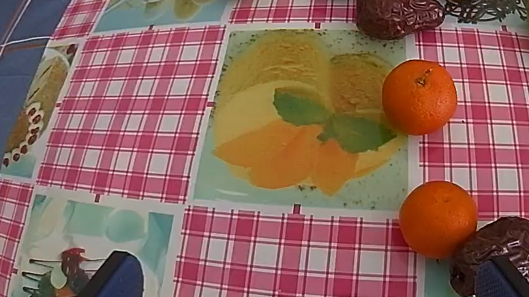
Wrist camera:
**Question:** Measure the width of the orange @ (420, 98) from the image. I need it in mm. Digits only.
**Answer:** 37

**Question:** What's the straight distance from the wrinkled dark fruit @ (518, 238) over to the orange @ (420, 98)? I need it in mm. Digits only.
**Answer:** 80

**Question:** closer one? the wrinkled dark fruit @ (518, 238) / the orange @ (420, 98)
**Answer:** wrinkled dark fruit

